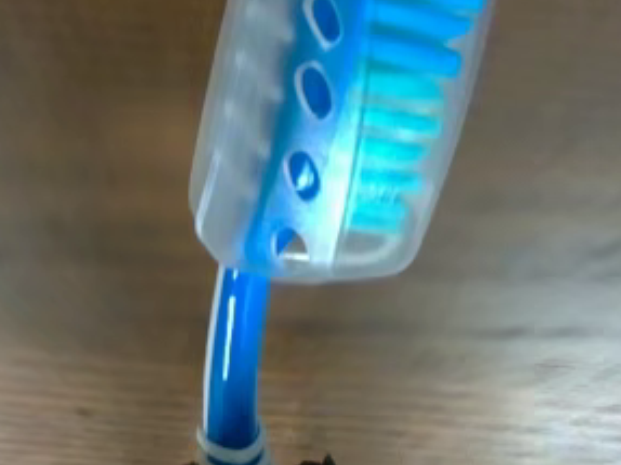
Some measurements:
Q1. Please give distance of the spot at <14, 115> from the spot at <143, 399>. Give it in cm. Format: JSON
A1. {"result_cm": 5}

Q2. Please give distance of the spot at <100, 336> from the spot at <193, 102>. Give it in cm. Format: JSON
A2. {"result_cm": 4}

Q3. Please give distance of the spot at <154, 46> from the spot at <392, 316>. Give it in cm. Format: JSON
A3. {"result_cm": 5}

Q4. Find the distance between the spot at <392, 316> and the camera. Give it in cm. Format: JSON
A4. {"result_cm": 10}

